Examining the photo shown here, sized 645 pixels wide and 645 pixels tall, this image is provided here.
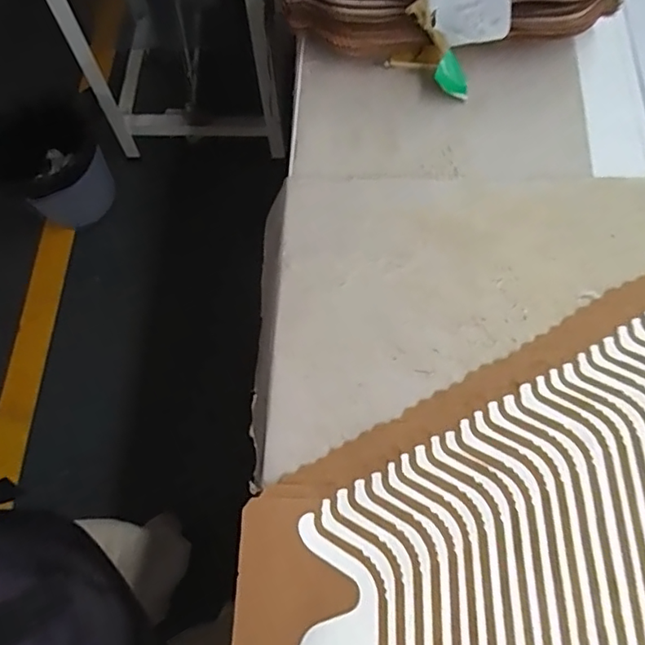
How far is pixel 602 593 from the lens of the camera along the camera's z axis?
1.759 ft

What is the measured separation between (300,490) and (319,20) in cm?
54.4

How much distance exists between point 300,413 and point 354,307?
0.131 metres

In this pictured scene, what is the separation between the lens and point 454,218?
659 millimetres

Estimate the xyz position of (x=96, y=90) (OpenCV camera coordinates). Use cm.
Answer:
(-56.8, -58.2, 135.1)

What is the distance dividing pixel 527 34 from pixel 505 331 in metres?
0.392

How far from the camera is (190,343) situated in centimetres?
159.0

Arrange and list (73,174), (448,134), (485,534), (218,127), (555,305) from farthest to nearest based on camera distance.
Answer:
(218,127) > (73,174) > (448,134) > (555,305) > (485,534)

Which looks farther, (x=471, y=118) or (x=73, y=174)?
(x=73, y=174)

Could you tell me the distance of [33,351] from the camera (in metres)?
1.464

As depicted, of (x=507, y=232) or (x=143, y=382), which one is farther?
(x=143, y=382)

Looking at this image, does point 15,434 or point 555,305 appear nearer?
point 555,305

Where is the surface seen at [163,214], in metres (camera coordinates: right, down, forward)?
(-0.480, -0.326, 1.653)

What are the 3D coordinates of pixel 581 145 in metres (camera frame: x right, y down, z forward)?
(0.326, -0.224, 0.703)

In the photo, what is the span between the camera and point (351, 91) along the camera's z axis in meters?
0.719

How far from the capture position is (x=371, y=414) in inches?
22.94

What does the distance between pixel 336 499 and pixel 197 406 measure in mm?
1018

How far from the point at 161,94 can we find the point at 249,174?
331 mm

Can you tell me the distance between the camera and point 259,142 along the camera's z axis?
1.491 meters

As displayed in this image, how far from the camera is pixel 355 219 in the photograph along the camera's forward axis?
0.647 meters

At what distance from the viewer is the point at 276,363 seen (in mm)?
604

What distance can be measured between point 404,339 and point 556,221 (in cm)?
23.9

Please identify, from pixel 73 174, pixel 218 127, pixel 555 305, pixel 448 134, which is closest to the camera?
pixel 555 305
